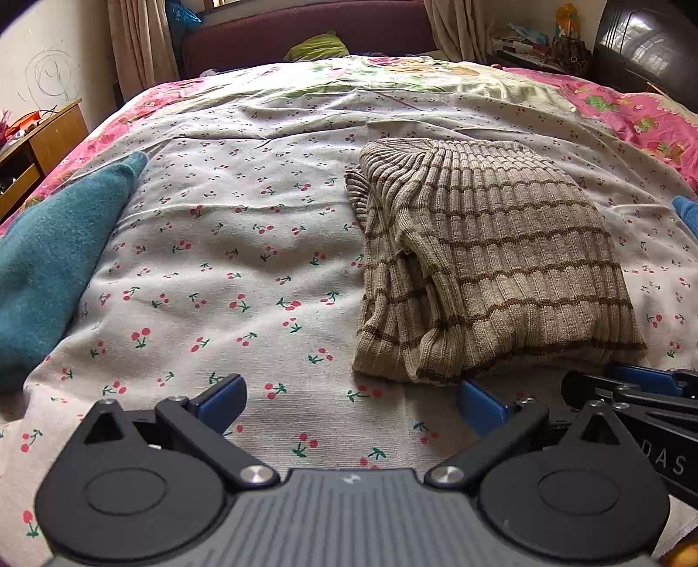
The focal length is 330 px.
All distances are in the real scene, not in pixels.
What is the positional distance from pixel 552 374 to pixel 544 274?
0.058 metres

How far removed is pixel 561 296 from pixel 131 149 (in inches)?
24.78

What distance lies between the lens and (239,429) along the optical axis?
151mm

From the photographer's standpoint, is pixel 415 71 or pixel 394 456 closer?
pixel 394 456

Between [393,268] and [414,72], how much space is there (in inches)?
30.01

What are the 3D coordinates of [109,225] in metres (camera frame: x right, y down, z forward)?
(-0.264, -0.085, 0.275)

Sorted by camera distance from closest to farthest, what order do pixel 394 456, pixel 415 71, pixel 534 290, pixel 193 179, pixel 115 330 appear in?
1. pixel 394 456
2. pixel 534 290
3. pixel 115 330
4. pixel 193 179
5. pixel 415 71

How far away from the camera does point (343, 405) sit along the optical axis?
15.7 centimetres

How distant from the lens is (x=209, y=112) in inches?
19.07

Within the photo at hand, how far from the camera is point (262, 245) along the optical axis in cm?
25.8

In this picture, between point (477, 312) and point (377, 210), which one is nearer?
point (477, 312)

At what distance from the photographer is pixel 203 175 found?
333 millimetres

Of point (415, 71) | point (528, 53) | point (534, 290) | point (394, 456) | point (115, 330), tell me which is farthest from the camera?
point (528, 53)

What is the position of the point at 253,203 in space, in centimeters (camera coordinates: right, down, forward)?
(-9.6, -9.7, 29.8)

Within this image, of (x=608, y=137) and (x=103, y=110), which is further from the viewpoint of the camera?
(x=103, y=110)

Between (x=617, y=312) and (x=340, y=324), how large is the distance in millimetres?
173

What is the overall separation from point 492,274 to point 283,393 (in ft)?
0.434

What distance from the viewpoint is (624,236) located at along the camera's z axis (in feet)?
0.824

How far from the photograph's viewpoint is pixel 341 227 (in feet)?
0.860

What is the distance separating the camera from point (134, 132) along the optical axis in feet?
1.499

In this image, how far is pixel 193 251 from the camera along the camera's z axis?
10.36 inches

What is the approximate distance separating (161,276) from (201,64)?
2.218 m

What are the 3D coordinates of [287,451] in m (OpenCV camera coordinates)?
(-0.031, 0.071, 0.143)
